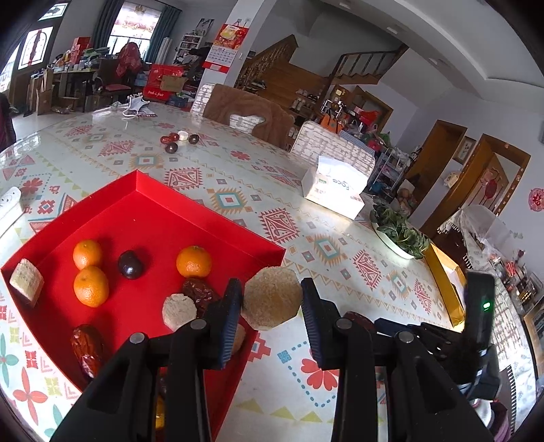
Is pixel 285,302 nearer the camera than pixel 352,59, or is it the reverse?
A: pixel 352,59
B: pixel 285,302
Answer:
B
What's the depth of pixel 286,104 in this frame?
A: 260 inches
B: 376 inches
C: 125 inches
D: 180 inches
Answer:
C
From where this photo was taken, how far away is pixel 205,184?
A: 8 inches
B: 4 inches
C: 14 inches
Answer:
C
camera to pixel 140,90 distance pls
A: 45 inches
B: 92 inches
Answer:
B
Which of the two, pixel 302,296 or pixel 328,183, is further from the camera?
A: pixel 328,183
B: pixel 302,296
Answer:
A
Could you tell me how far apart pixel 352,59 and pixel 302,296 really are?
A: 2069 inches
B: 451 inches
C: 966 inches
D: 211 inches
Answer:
D
